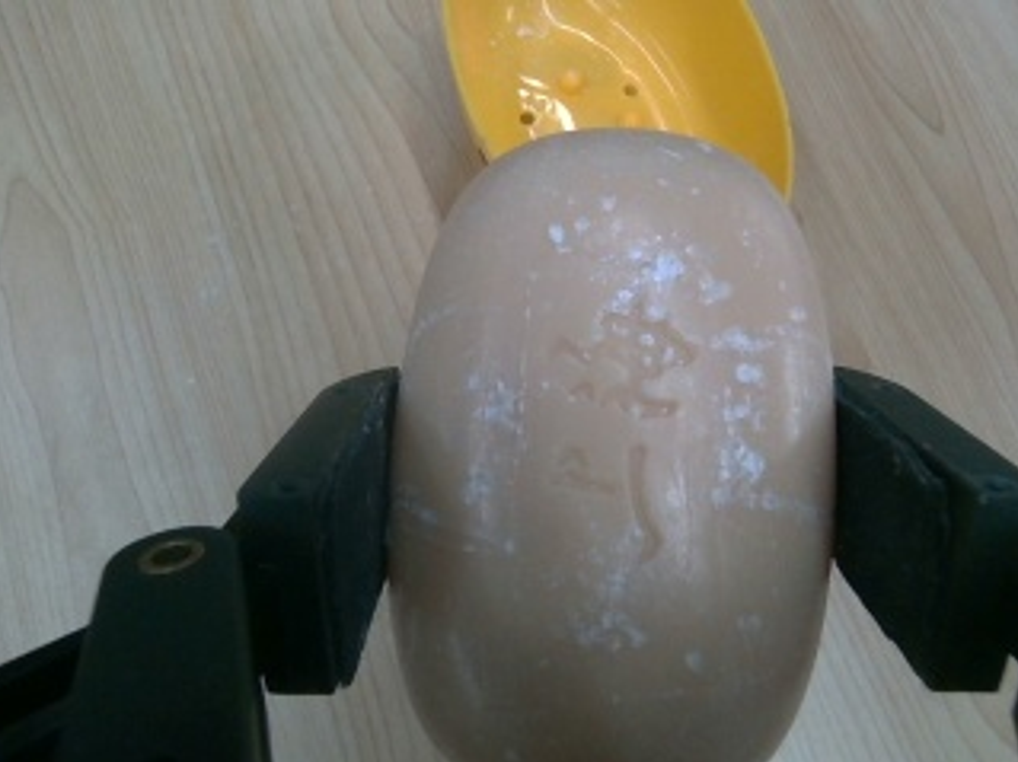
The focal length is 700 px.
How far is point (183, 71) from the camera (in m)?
0.22
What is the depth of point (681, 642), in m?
0.07
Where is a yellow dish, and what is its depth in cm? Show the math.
Location: (569, 65)
Edge pixels: (464, 97), (783, 97)
Size in the image = 783 - 464 = 319 px
Real size ~ 9.1 cm
Depth = focal length * real size / size in the image = 700 * 9.1 / 319 = 20.0 cm
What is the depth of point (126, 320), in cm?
20.4
